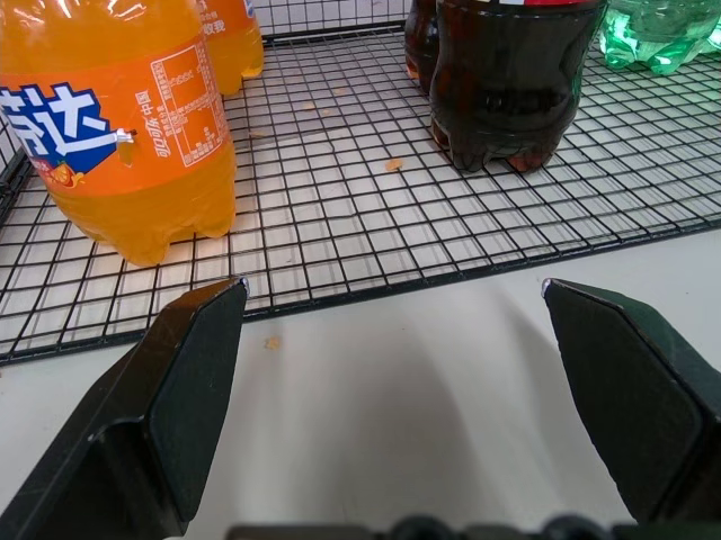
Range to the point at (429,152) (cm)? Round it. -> around 22 cm
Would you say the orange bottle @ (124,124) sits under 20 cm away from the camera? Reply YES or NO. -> YES
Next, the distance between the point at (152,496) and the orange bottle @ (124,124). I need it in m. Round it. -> around 0.10 m
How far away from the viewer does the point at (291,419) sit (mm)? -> around 119 mm
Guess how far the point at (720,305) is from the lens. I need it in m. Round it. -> around 0.14 m
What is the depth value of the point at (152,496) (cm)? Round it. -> around 6 cm
